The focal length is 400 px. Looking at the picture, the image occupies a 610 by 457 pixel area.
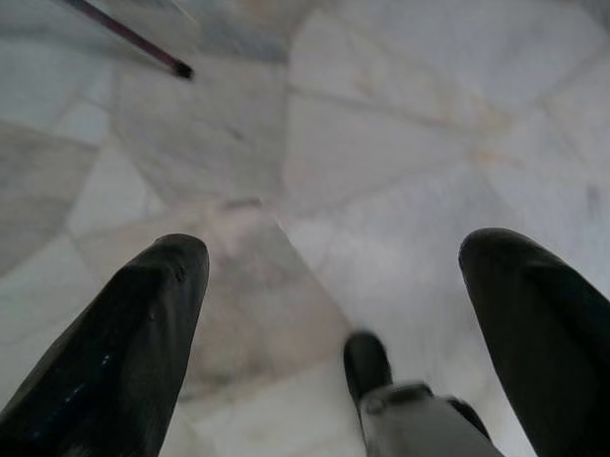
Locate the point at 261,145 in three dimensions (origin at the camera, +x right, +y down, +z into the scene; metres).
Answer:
(-0.074, -0.141, 0.687)

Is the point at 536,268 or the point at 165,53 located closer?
the point at 536,268

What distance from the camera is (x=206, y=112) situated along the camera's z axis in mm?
704

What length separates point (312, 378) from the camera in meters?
0.64

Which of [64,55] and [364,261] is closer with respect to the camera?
[364,261]

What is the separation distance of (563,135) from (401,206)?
29.2cm

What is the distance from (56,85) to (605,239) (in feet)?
3.43

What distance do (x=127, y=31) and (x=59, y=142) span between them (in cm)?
28.4

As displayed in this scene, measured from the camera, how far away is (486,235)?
0.309 feet

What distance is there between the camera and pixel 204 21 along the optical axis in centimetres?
73.3

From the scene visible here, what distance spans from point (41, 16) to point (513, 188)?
0.98 meters

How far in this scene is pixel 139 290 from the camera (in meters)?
0.07

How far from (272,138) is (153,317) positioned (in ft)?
2.11

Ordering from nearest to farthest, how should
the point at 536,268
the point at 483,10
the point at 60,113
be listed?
the point at 536,268
the point at 483,10
the point at 60,113

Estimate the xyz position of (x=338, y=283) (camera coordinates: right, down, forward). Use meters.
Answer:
(0.054, 0.089, 0.654)

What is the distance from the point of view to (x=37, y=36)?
839mm

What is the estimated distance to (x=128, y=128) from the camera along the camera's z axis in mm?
740

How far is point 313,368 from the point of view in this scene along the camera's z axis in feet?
2.11

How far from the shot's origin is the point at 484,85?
2.233 feet

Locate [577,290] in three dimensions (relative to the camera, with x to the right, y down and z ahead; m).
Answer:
(0.046, 0.010, 0.067)

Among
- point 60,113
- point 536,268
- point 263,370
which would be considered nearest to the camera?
point 536,268

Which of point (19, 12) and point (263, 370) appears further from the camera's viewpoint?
point (19, 12)

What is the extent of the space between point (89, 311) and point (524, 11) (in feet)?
2.96
